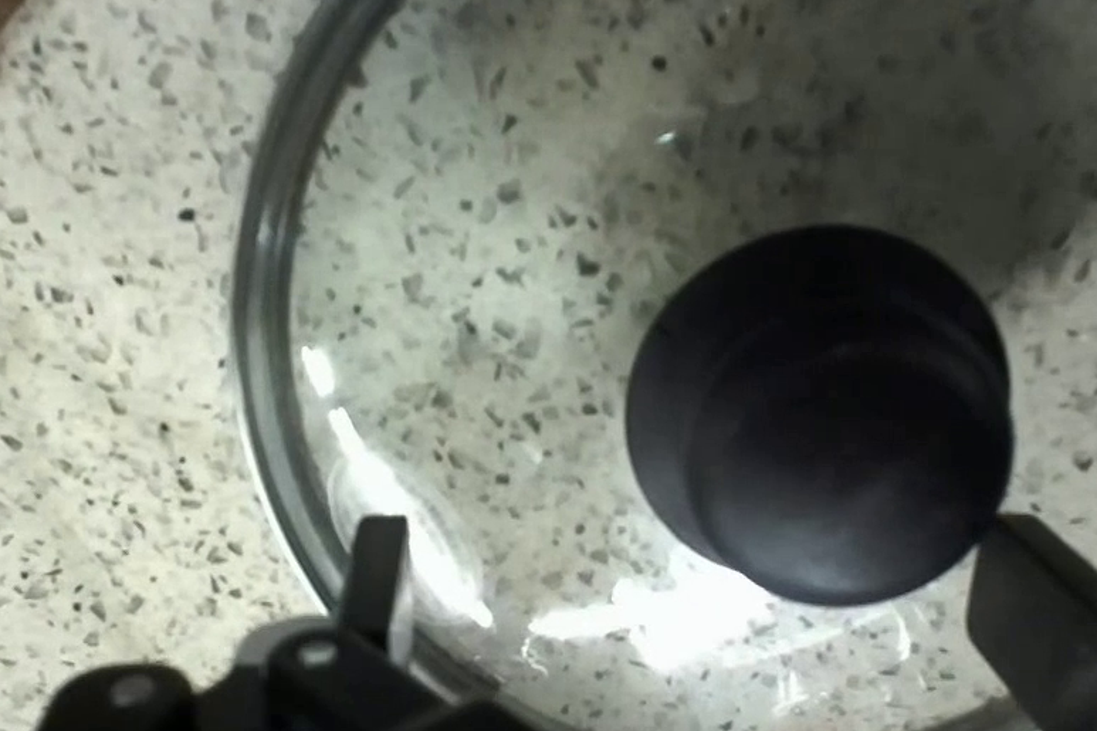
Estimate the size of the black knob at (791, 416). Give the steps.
Real span ~ 5.2 cm
Endpoints: (625, 416), (1011, 416)
Span in the image = 1011 - 625 = 386 px
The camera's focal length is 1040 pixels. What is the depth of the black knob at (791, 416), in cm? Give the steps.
Depth = focal length * real span / span in the image = 1040 * 5.2 / 386 = 14.0 cm
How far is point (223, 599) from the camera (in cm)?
21.4
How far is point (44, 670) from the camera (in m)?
0.223
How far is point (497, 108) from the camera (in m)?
0.176
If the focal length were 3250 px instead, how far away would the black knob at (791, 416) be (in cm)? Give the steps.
Depth = focal length * real span / span in the image = 3250 * 5.2 / 386 = 43.8 cm
